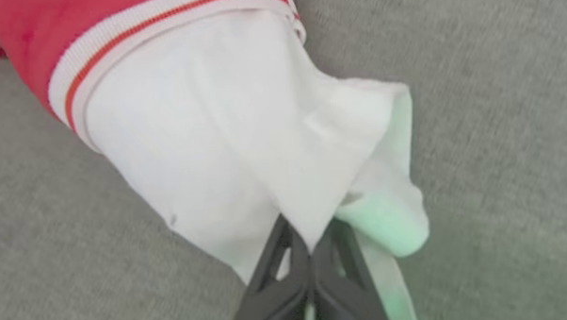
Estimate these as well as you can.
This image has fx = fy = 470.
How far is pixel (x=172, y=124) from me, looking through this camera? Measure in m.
About 0.12 m.

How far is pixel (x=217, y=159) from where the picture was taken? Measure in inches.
Roughly 4 in from the viewpoint.

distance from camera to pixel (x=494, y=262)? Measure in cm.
It's about 15 cm away.

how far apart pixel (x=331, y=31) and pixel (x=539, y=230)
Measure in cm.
They're about 10 cm apart.

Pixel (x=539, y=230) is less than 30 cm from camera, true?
Yes

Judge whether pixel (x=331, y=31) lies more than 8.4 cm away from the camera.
Yes

